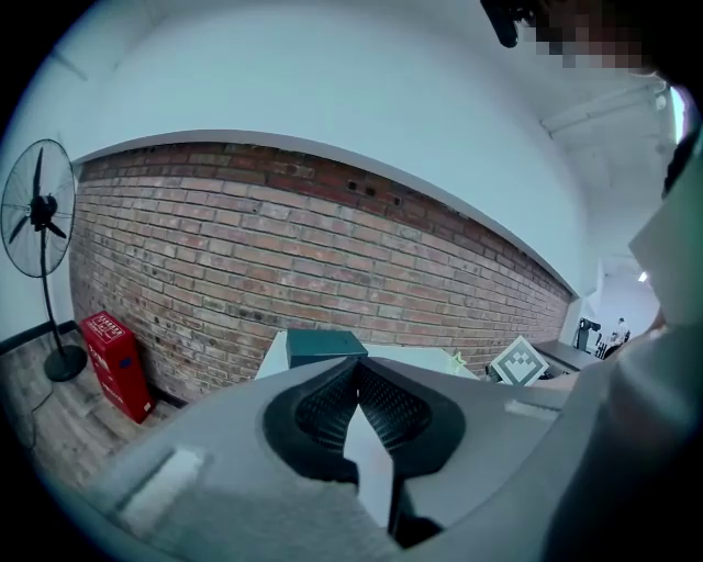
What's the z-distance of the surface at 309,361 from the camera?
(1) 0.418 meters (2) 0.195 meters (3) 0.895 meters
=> 1
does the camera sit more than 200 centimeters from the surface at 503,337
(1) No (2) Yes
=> 1
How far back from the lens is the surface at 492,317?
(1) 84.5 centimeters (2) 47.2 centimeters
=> 1
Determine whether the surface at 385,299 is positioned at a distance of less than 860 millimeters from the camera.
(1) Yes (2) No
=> 1
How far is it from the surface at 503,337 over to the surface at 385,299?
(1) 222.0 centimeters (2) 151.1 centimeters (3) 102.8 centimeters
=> 3
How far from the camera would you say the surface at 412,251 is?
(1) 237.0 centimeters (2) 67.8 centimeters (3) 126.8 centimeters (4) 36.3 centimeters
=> 2
